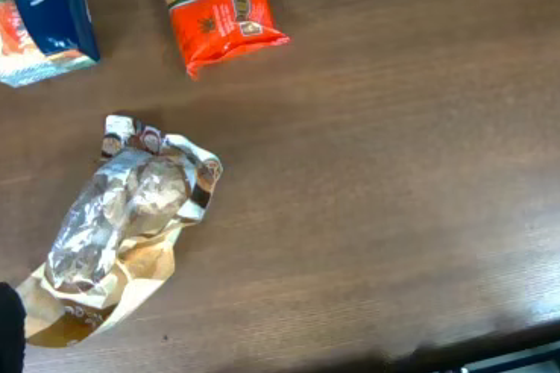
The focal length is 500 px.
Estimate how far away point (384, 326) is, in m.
0.423
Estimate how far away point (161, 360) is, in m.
0.405
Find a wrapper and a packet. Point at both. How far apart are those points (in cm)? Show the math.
Wrapper: at (143, 197), depth ~ 36.2 cm
Packet: at (32, 37), depth ~ 35.7 cm
Offset across the image ~ 14.2 cm
Depth offset = 36.2 - 35.7 = 0.5 cm
Distance = sqrt(offset across the image**2 + depth offset**2) = sqrt(14.2**2 + 0.5**2) = 14.2 cm
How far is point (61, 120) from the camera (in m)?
0.413
